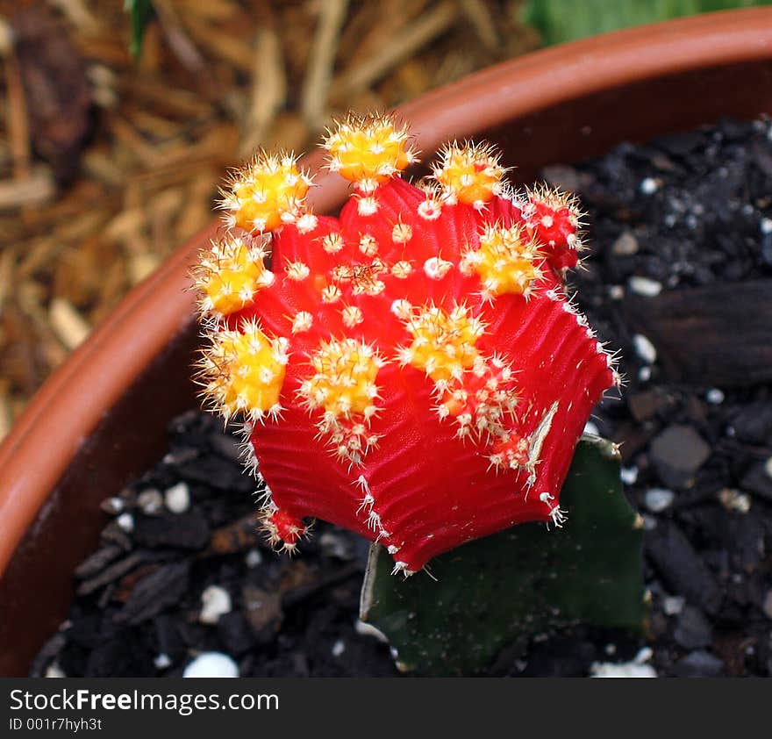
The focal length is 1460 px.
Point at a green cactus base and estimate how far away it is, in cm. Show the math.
Pixel: (518, 578)
Edges: (389, 639), (639, 523)
Apparent size = sqrt((639 - 389)^2 + (639 - 523)^2) = 276 px
True size: about 3.1 cm
Depth = focal length * true size / apparent size = 1460 * 3.1 / 276 = 16.4 cm
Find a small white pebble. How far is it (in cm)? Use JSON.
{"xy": [621, 670], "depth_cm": 18.5}
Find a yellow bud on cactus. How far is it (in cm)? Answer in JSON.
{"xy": [245, 371], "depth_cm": 13.5}
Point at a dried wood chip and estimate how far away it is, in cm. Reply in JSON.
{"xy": [67, 323], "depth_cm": 25.8}
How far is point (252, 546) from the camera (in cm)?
19.7
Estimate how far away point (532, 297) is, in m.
0.140
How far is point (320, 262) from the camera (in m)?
0.141
